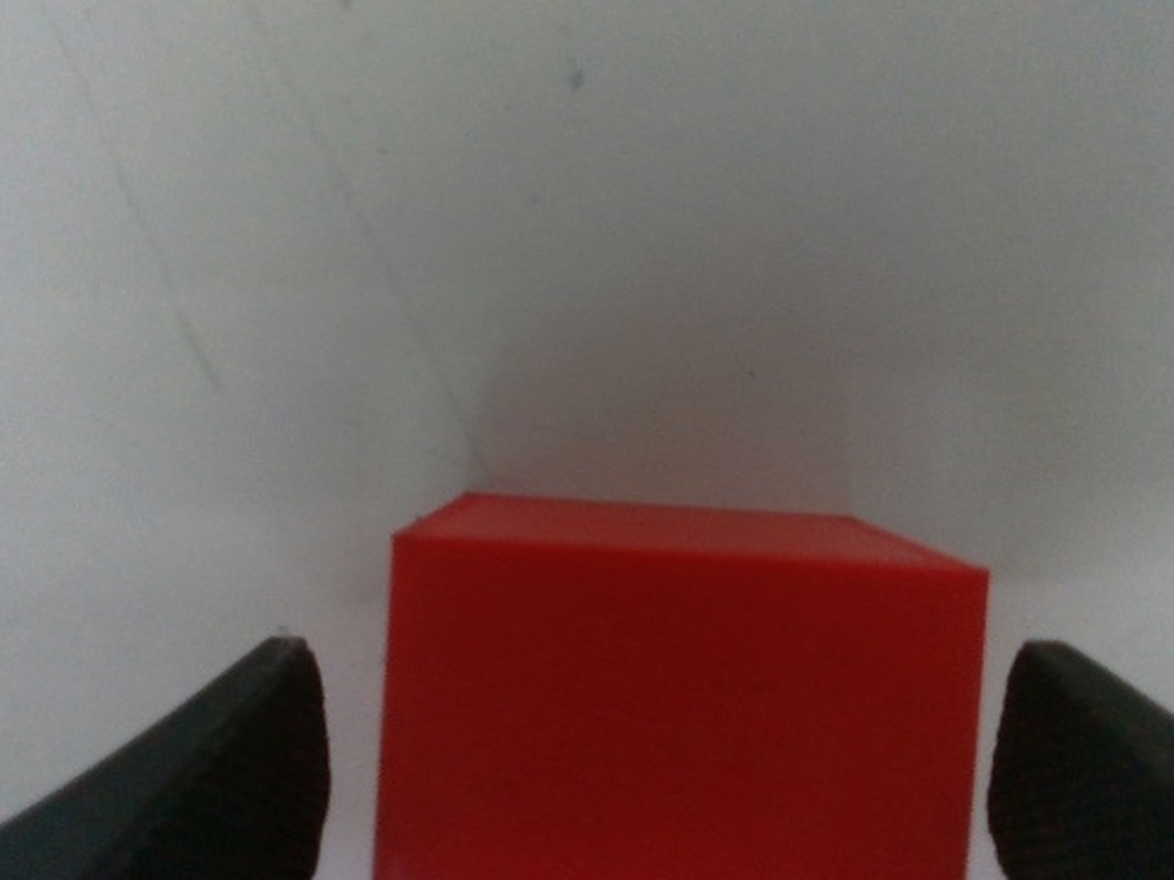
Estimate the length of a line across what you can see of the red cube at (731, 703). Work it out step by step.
True span ≈ 5.3 cm
Endpoints: (387, 684), (978, 717)
Span in pixels = √((978 − 387)² + (717 − 684)²) = 592 px
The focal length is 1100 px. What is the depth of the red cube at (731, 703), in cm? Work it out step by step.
Depth = focal length × true span / span in pixels = 1100 × 5.3 / 592 = 9.8 cm
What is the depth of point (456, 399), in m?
0.14
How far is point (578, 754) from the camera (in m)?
0.10
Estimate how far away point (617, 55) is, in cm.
13.6
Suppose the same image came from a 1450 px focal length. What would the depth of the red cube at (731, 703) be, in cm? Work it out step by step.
Depth = focal length × true span / span in pixels = 1450 × 5.3 / 592 = 13.0 cm
